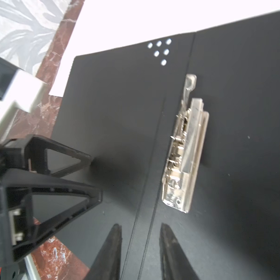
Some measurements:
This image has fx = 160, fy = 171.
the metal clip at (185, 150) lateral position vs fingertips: right by 0.05 meters
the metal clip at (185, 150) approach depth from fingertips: 0.08 meters
